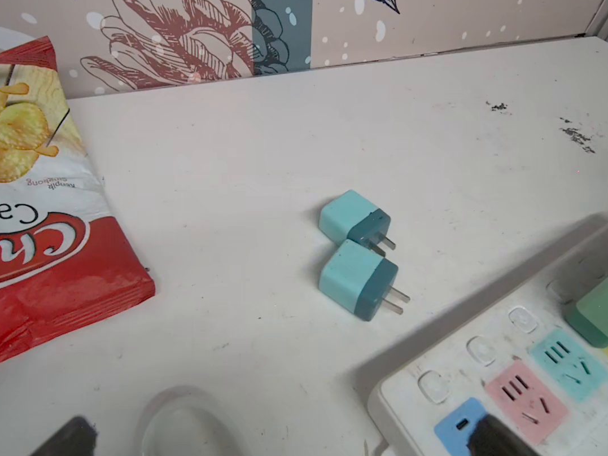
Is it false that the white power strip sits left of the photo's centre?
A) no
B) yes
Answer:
B
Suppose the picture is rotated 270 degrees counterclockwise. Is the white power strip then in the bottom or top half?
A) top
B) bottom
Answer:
B
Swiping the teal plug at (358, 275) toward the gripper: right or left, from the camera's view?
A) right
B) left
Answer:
B
